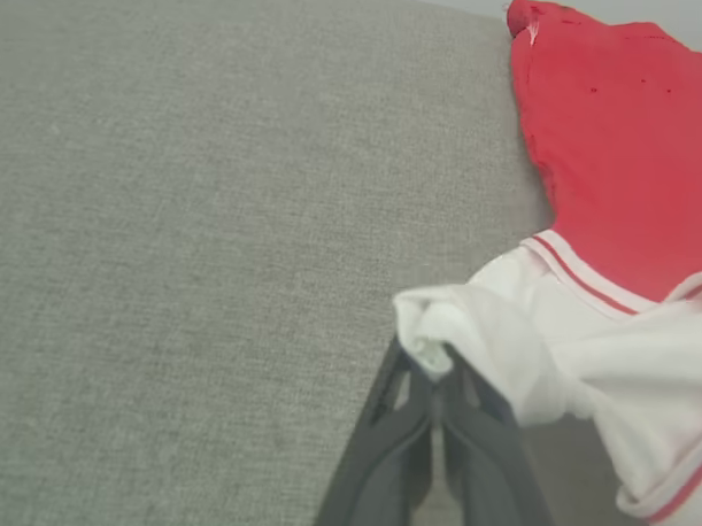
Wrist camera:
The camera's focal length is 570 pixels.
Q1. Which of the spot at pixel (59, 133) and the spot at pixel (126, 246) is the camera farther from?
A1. The spot at pixel (59, 133).

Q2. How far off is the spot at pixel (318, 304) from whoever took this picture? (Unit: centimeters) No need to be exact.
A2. Approximately 22 cm.

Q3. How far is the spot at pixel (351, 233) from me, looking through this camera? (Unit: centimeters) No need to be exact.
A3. Approximately 24 cm.

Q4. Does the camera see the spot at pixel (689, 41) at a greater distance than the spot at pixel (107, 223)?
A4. Yes.

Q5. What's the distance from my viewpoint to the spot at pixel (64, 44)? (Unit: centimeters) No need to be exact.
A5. Approximately 33 cm.

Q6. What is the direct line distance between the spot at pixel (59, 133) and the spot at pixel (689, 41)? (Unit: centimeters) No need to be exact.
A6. Approximately 62 cm.

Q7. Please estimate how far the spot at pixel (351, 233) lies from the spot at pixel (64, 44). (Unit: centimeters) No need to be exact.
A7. Approximately 20 cm.

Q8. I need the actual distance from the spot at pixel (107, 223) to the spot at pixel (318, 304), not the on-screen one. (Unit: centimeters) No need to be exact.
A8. Approximately 9 cm.

